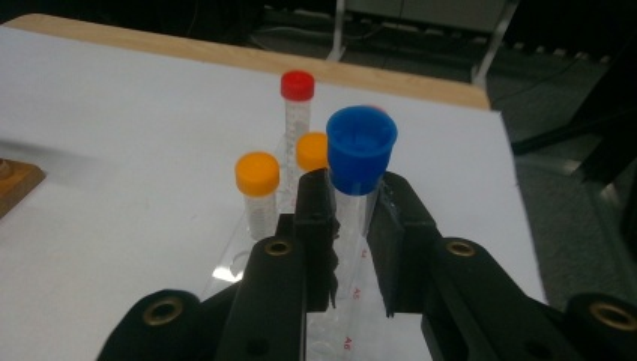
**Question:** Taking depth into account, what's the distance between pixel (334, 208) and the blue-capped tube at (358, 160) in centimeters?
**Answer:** 2.1 centimeters

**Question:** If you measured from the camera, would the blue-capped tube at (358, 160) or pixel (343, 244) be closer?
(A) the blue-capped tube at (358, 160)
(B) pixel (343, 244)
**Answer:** (A)

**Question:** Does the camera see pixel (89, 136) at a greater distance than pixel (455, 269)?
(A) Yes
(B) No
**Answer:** (A)

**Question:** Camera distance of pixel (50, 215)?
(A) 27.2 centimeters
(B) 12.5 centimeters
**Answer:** (A)

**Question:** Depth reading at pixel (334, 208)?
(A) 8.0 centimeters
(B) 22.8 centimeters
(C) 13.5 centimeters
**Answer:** (A)

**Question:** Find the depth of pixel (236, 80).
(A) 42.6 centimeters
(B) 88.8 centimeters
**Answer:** (A)

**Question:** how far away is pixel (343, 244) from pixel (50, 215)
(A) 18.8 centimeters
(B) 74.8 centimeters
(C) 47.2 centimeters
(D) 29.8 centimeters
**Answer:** (D)

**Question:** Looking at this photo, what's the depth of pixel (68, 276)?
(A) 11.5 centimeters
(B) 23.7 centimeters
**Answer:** (B)

